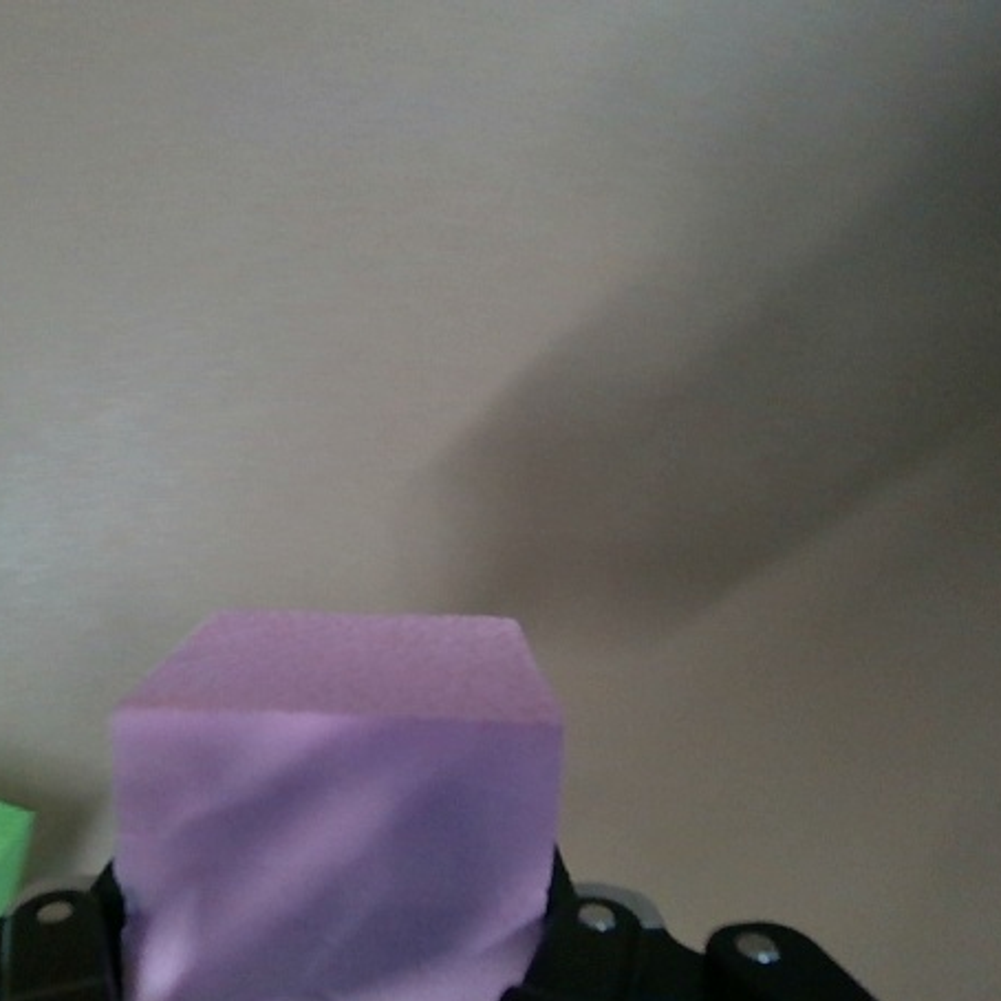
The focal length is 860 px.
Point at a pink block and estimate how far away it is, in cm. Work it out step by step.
Location: (338, 781)
Edges: (120, 835), (554, 835)
Size in the image = 554 - 120 = 434 px
Physical size: about 5.8 cm
Distance from the camera = focal length * physical size / size in the image = 860 * 5.8 / 434 = 11.5 cm
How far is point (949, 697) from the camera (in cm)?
25.3
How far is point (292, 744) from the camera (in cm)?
10.9
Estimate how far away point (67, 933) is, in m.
0.109
